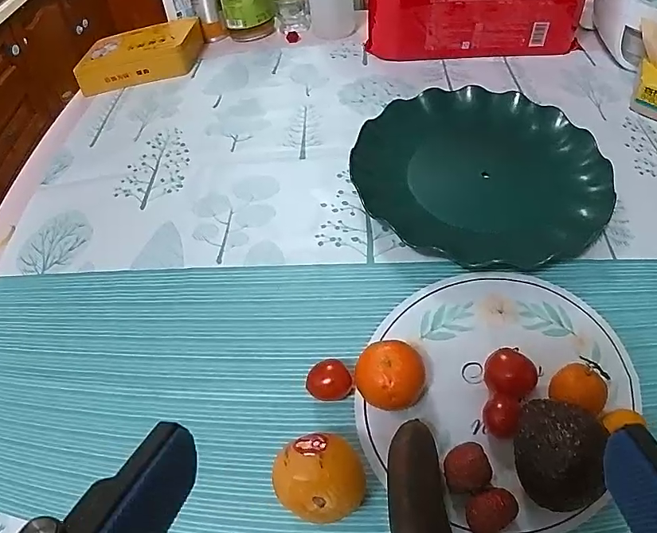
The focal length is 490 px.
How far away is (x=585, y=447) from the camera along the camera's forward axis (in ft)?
0.76

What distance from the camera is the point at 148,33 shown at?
2.104 feet

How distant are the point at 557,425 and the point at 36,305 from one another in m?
0.45

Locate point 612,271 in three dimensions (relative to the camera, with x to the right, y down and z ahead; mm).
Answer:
(233, 2, 357)

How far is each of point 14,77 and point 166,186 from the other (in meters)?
1.33

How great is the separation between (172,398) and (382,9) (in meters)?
0.47

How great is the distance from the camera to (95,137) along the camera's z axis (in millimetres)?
567

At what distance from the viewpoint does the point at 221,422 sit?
0.32 metres

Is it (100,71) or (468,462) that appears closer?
(468,462)

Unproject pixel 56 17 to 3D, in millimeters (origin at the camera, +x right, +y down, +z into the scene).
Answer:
(-1060, -939, 1474)

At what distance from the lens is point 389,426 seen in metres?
0.31

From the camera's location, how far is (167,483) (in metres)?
0.10

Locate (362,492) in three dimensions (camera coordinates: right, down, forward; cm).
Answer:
(1.7, 12.9, 25.9)

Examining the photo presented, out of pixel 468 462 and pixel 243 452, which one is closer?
pixel 468 462

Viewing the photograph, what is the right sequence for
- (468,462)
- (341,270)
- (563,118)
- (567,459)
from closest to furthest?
(567,459) < (468,462) < (341,270) < (563,118)

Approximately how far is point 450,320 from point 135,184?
351mm

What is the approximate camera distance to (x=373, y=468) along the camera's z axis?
292mm

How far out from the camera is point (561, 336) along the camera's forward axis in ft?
1.08

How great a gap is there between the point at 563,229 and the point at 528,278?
0.193ft

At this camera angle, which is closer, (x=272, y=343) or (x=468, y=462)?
(x=468, y=462)

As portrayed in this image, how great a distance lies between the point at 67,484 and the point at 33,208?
33.7cm

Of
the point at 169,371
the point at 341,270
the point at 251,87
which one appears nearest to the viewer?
the point at 169,371

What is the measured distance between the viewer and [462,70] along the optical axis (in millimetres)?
558
